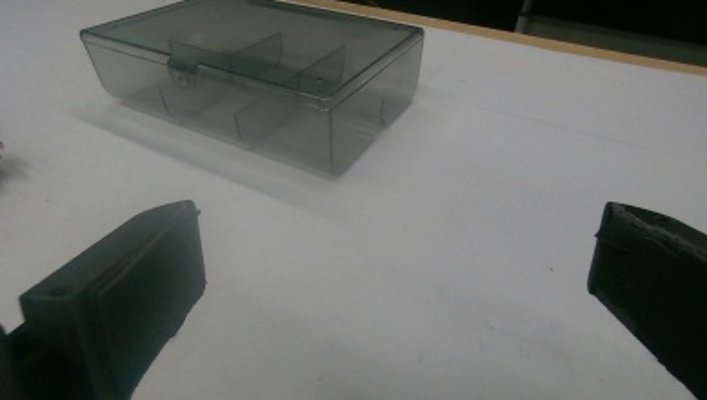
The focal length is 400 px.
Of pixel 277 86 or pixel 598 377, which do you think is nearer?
pixel 598 377

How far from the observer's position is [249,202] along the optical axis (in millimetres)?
202

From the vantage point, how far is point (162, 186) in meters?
0.21

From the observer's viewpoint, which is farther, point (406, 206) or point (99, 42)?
point (99, 42)

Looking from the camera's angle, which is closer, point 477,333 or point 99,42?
point 477,333

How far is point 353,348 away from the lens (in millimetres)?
144

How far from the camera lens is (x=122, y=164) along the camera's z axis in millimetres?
224

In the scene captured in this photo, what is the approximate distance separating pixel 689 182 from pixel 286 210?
0.23 m

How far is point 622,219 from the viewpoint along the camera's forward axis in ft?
0.25

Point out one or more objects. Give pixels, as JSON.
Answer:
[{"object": "box", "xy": [251, 73]}]

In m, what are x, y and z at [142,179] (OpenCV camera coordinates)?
(-0.114, -0.011, 0.215)

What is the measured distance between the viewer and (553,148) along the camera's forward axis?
0.25m

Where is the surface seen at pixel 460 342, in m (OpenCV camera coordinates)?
(0.040, 0.053, 0.146)

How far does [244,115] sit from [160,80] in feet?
0.20

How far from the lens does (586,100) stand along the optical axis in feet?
0.99

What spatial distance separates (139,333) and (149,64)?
0.688 ft

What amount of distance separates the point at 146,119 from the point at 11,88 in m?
0.12

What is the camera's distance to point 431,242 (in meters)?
0.18
